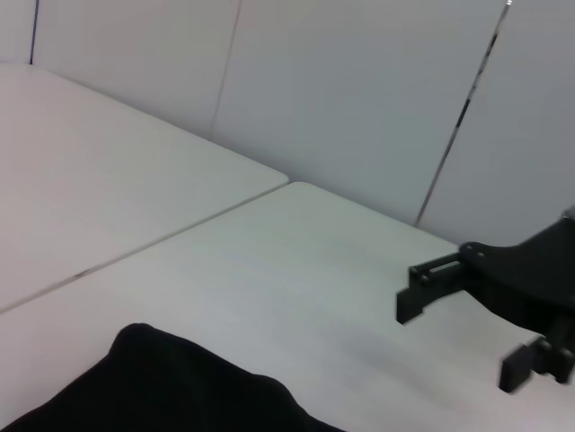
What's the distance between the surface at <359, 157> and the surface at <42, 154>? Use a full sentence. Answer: The surface at <359, 157> and the surface at <42, 154> are 459 mm apart.
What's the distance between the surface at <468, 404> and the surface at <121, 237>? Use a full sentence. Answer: The surface at <468, 404> and the surface at <121, 237> are 360 mm apart.
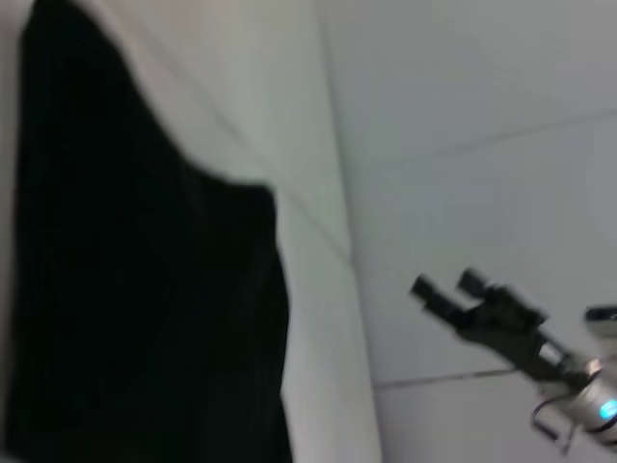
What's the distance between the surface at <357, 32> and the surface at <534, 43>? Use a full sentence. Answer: The surface at <357, 32> and the surface at <534, 43> are 320 mm apart.
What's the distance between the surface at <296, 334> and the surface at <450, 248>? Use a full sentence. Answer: The surface at <296, 334> and the surface at <450, 248> are 441 mm apart.
